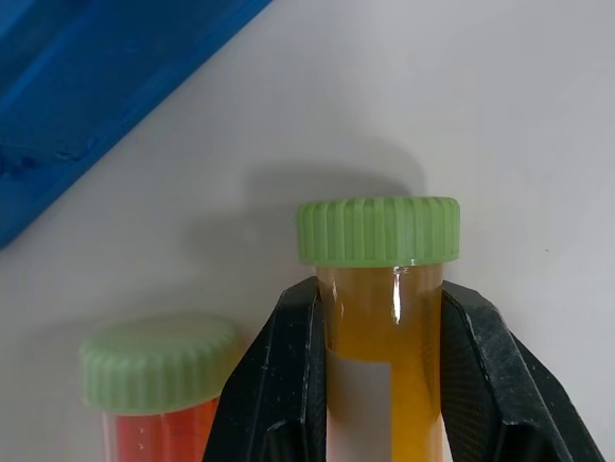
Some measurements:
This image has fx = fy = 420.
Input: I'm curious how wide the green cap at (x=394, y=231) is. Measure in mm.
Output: 13 mm.
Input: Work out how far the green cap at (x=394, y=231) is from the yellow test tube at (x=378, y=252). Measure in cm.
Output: 0.5 cm.
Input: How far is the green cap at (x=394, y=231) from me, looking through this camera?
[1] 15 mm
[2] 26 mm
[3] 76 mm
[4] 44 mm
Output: 3
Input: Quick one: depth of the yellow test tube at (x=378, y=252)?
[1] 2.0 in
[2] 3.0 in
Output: 2
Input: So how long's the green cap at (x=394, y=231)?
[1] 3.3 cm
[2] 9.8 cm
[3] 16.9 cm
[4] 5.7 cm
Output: 1
